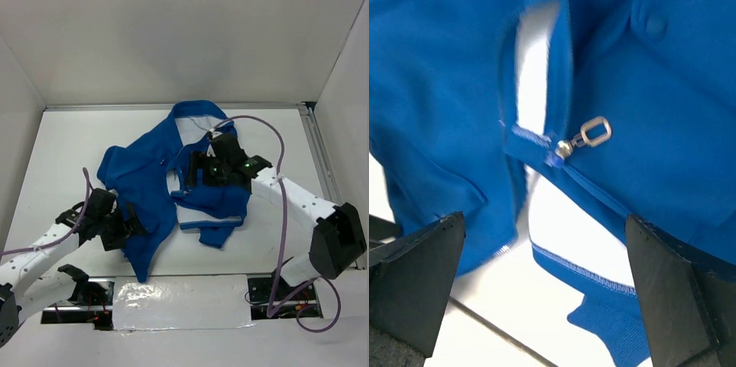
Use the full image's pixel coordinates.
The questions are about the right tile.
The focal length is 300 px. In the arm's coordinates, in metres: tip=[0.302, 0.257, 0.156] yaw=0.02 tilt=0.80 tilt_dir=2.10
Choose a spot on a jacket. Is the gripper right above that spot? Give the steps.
Jacket: pixel (686, 115)
Spot straight below the gripper: (611, 181)
Offset right in the picture ≈ 0.052 m
Offset up in the picture ≈ 0.055 m
Picture right, in the arm's axes = (cos(yaw), sin(yaw)) = (cos(0.02), sin(0.02)) = (1.000, 0.020)
Picture up, in the arm's axes = (-sin(yaw), cos(yaw)) = (-0.020, 1.000)
Move = offset right × picture right + offset up × picture up = 0.052 × (1.000, 0.020) + 0.055 × (-0.020, 1.000) = (0.051, 0.056) m
New position = tip + move = (0.302, 0.257) + (0.051, 0.056) = (0.353, 0.313) m
Distance to move = √(0.051² + 0.056²) = 0.076 m
Lined up (within 0.02 m)? 0.076 ≥ 0.02, so no
